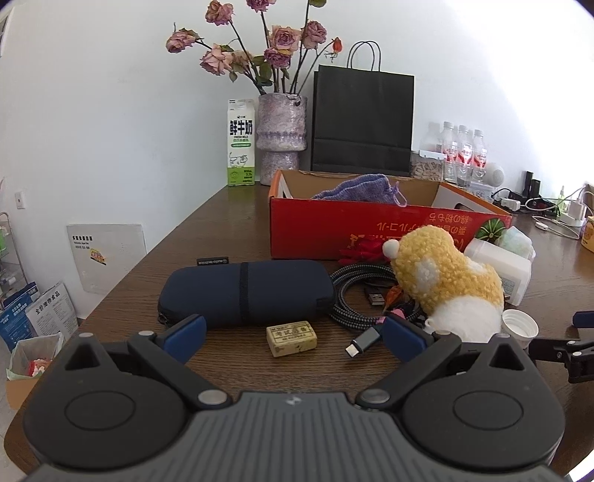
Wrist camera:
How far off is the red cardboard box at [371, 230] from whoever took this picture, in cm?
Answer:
The camera is 29.9 centimetres from the red cardboard box at [371, 230].
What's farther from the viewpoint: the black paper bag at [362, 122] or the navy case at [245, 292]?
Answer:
I think the black paper bag.
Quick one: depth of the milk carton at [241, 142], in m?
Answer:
The camera is 0.676 metres from the milk carton at [241, 142].
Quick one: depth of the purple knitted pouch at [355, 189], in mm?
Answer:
Looks like 274 millimetres.
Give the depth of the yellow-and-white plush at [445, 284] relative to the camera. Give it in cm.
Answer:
Approximately 17.6 centimetres.
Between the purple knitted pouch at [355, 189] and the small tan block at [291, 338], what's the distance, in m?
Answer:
Roughly 0.165 metres in a straight line.
